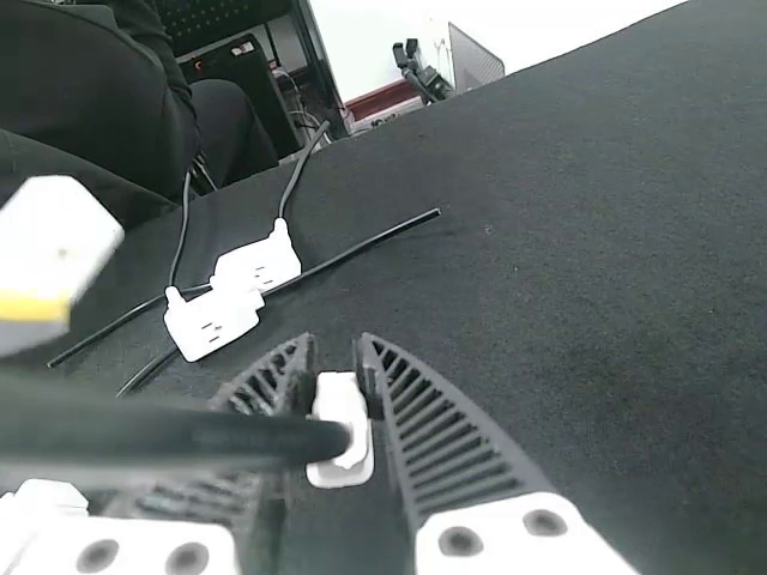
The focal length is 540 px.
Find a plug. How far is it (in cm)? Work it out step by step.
Location: (206, 322)
Edge pixels: (213, 286), (213, 350)
Size in the image = 350 - 286 = 64 px
Actual size ≈ 3.9 cm
Distance = focal length · actual size / size in the image = 540 · 3.9 / 64 = 32.9 cm
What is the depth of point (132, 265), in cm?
41.4
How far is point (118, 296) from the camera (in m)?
0.40
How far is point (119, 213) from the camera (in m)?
0.42
